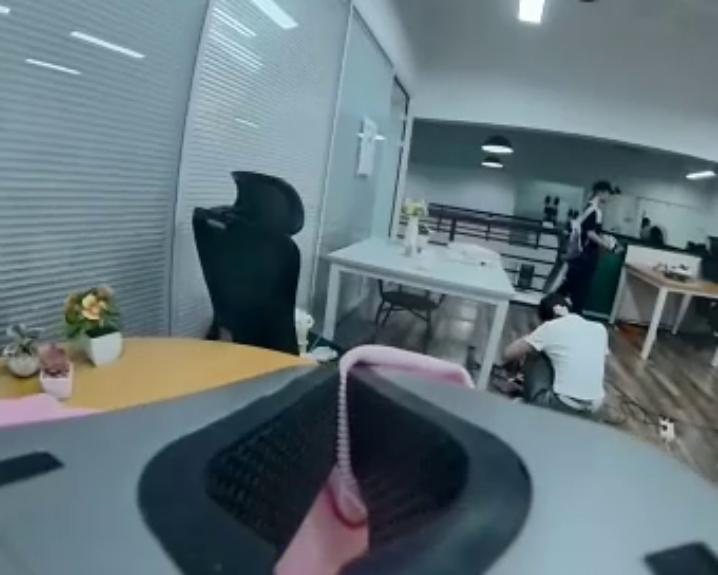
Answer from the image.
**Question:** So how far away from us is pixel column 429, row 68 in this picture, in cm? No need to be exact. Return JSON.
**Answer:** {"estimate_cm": 317}

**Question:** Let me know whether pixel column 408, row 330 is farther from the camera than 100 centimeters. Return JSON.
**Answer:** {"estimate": true}

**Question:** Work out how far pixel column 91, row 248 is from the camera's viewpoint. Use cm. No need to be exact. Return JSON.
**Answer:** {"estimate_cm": 75}

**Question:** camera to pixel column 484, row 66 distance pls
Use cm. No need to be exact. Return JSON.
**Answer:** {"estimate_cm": 296}

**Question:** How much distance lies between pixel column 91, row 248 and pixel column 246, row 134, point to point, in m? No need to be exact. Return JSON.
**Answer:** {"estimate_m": 0.73}

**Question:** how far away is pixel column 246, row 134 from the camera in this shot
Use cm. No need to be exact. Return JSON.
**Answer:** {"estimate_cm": 115}

